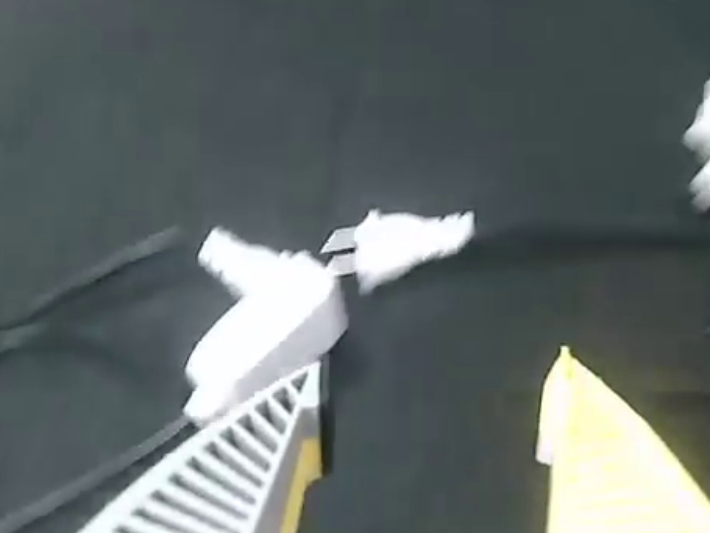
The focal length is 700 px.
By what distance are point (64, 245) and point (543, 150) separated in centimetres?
25.5

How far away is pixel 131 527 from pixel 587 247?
23.3 centimetres

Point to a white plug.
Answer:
(262,321)

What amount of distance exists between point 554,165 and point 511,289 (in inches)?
2.87

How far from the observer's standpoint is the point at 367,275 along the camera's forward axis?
305mm

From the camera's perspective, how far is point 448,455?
0.790 feet

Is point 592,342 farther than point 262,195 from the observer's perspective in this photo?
No

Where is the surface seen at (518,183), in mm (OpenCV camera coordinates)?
(74, -38, 317)

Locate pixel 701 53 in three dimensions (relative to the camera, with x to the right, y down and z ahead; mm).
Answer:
(169, -104, 341)

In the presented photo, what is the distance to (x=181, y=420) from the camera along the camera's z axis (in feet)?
0.932

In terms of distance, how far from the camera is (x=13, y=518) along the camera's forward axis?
27.9cm

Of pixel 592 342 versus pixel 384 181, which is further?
pixel 384 181

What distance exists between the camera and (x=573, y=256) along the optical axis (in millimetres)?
282

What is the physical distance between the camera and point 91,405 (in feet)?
1.004

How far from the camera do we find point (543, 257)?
28.5 centimetres

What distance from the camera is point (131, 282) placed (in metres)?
0.351

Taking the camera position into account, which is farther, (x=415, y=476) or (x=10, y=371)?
(x=10, y=371)

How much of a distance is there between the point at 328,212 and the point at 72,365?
0.137m
